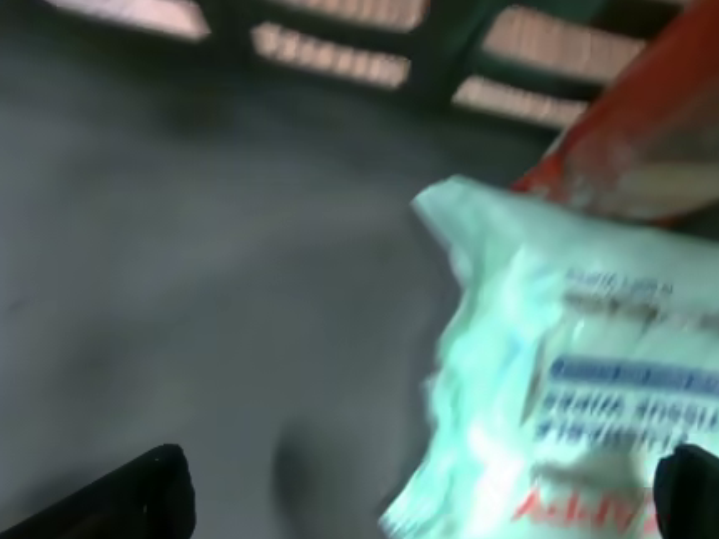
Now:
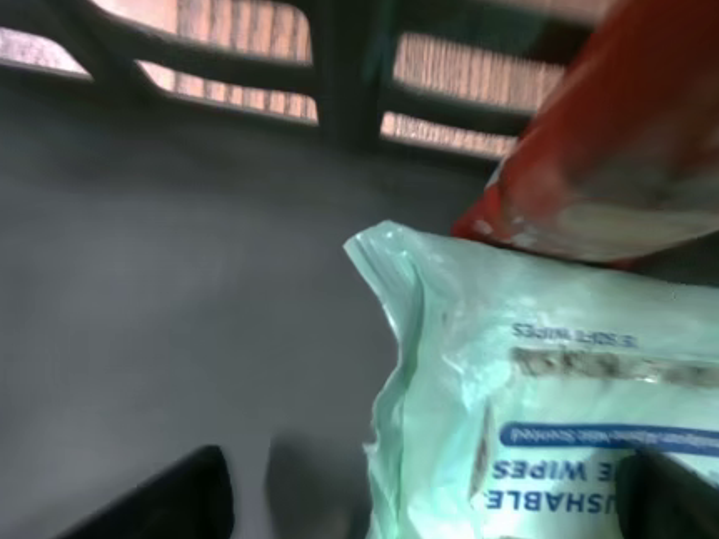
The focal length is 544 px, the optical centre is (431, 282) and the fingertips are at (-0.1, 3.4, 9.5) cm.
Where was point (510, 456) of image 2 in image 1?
[559, 386]
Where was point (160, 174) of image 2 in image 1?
[249, 131]
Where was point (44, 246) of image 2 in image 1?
[143, 194]
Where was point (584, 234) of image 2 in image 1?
[638, 192]
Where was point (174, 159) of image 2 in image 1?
[262, 117]
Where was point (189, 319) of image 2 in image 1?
[267, 265]
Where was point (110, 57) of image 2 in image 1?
[234, 18]
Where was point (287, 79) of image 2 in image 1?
[390, 43]
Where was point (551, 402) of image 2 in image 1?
[597, 341]
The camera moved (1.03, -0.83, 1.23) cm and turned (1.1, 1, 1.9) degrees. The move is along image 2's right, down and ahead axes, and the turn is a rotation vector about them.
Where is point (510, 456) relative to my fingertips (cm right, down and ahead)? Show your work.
Same point in image 1: (559, 386)
Lens distortion: small
Without the rotation = (559, 386) rotated by (-1.1, -1, -1.9) degrees = (553, 392)
Shift in y = 392 - 456 = -64 px
Pixels from centre = 392 - 282 = 110 px
Depth = (focal length * move down - pixels from centre * move ahead) / shift = (544 * (-0.83) - 110 * 1.23) / (-64) = (-451.52 - 135.3) / (-64) = -586.82 / (-64) = 9.2 cm
Right of the camera = (x - centre x) * depth / focal length = (510 - 431) * 9.2 / 544 = 1.3 cm
Down from the camera = (y - centre y) * depth / focal length = (456 - 282) * 9.2 / 544 = 2.9 cm
Offset = (right, down, depth) - fingertips = (1.3, 2.9, 9.2) - (-0.1, 3.4, 9.5) = (1.4, -0.5, -0.3) cm
Between the fingers? yes
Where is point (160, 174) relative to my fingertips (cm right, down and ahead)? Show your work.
Same point in image 1: (249, 131)
Lens distortion: small
Without the rotation = (249, 131) rotated by (-1.1, -1, -1.9) degrees = (235, 148)
Shift in x = 235 - 160 = 75 px
Pixels from centre = 235 - 431 = -196 px
Depth = (focal length * move right - pixels from centre * move ahead) / shift = (544 * 1.03 - (-196) * 1.23) / 75 = (560.32 - (-241.08)) / 75 = 801.4 / 75 = 10.7 cm
Right of the camera = (x - centre x) * depth / focal length = (160 - 431) * 10.7 / 544 = -5.3 cm
Down from the camera = (y - centre y) * depth / focal length = (174 - 282) * 10.7 / 544 = -2.1 cm
Offset = (right, down, depth) - fingertips = (-5.3, -2.1, 10.7) - (-0.1, 3.4, 9.5) = (-5.2, -5.5, 1.2) cm
Between the fingers? no
